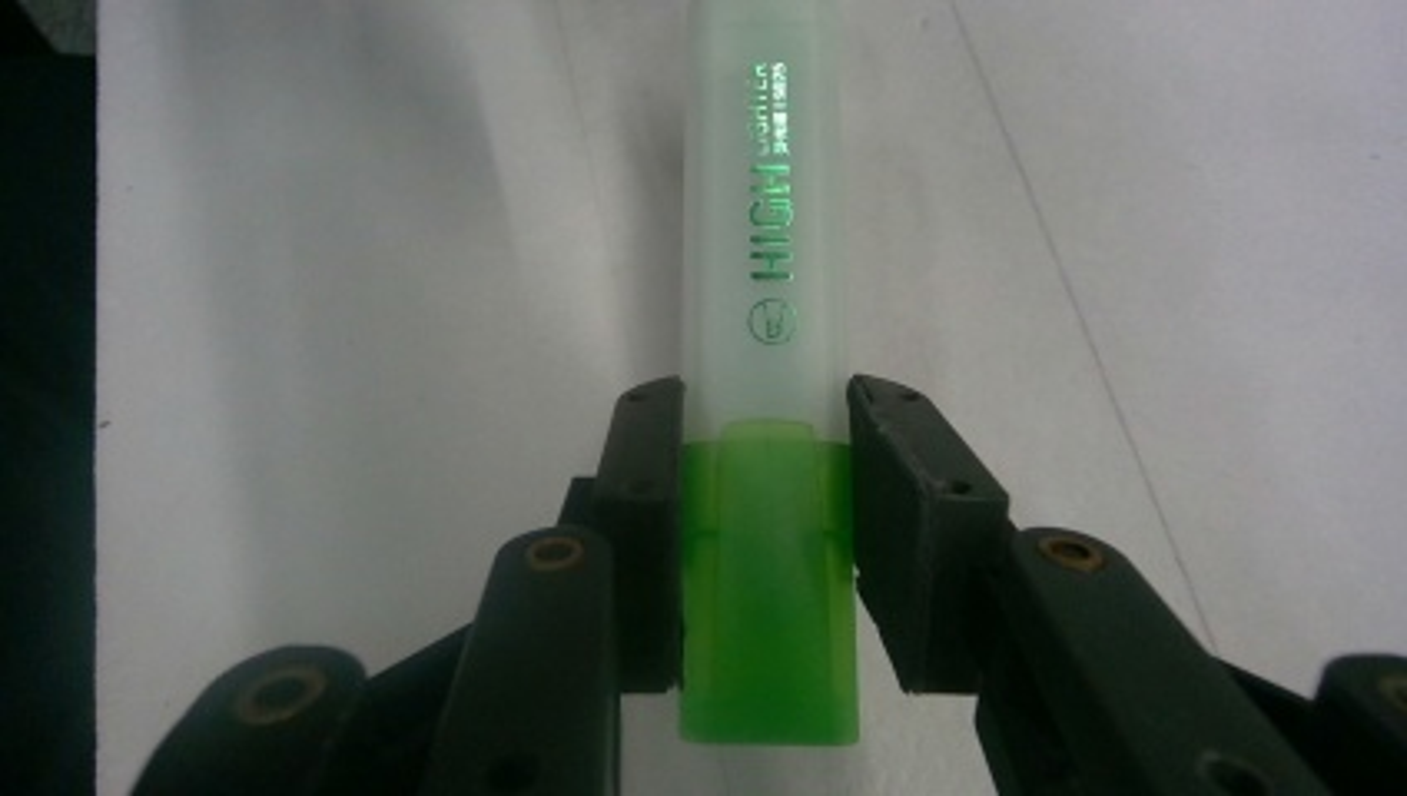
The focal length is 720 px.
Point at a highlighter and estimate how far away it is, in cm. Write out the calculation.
Position in the image: (764, 502)
Edge pixels: (685, 373), (844, 373)
Apparent size = 844 - 685 = 159 px
Physical size ~ 2.0 cm
Distance from the camera = focal length * physical size / apparent size = 720 * 2.0 / 159 = 9.1 cm
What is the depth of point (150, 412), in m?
0.14
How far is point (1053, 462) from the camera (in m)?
0.14
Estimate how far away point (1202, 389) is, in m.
0.14
